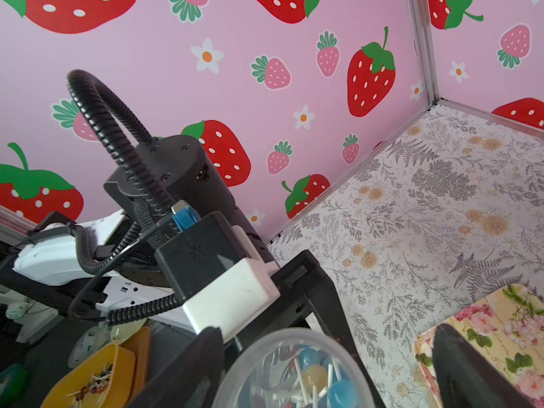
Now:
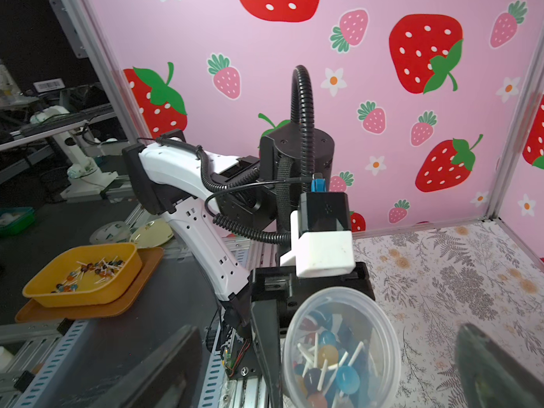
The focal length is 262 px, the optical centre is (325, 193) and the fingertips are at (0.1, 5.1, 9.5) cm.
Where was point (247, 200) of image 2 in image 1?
[147, 258]
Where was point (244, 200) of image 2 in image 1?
[143, 261]
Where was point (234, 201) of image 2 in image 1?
[133, 268]
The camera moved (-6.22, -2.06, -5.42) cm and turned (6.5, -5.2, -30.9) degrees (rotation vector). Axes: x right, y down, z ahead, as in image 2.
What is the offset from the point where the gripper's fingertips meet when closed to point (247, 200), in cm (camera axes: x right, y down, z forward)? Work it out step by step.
Same point in image 1: (147, 258)
Lens distortion: small
With the camera's turn undone = (147, 258) rotated by (-6.5, 5.2, 30.9) degrees = (162, 193)
Shift in x = 162 - 247 = -85 px
Pixels from centre = 162 - 325 = -163 px
Depth = (focal length * move right - pixels from centre * move ahead) / shift = (262 * (-6.22) - (-163) * (-5.42)) / (-85) = (-1629.64 - 883.46) / (-85) = -2513.1 / (-85) = 29.6 cm
Right of the camera = (x - centre x) * depth / focal length = (247 - 325) * 29.6 / 262 = -8.8 cm
Down from the camera = (y - centre y) * depth / focal length = (200 - 193) * 29.6 / 262 = 0.8 cm
From the fingertips = (right, down, depth) - fingertips = (-8.8, 0.8, 29.6) - (0.1, 5.1, 9.5) = (-8.9, -4.3, 20.1) cm
Between the fingers? no
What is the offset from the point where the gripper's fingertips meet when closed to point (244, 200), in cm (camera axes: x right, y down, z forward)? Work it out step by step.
Same point in image 1: (143, 261)
Lens distortion: small
With the camera's turn undone = (143, 261) rotated by (-6.5, 5.2, 30.9) degrees = (157, 193)
Shift in x = 157 - 244 = -87 px
Pixels from centre = 157 - 325 = -168 px
Depth = (focal length * move right - pixels from centre * move ahead) / shift = (262 * (-6.22) - (-168) * (-5.42)) / (-87) = (-1629.64 - 910.56) / (-87) = -2540.2 / (-87) = 29.2 cm
Right of the camera = (x - centre x) * depth / focal length = (244 - 325) * 29.2 / 262 = -9.0 cm
Down from the camera = (y - centre y) * depth / focal length = (200 - 193) * 29.2 / 262 = 0.8 cm
From the fingertips = (right, down, depth) - fingertips = (-9.0, 0.8, 29.2) - (0.1, 5.1, 9.5) = (-9.1, -4.3, 19.7) cm
Between the fingers? no
